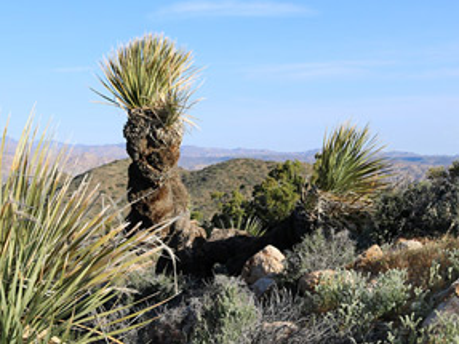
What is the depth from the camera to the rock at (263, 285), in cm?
828.1
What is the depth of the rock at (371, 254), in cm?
801.6
